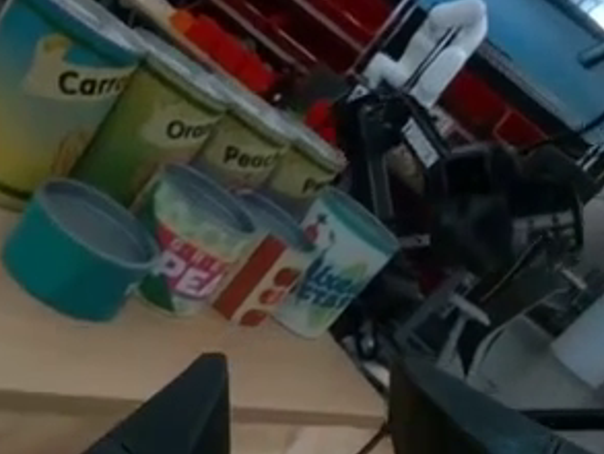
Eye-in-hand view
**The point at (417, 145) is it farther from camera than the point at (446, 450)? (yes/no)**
Yes.

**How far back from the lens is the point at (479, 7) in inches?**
117.0 inches.

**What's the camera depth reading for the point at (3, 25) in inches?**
11.8 inches.

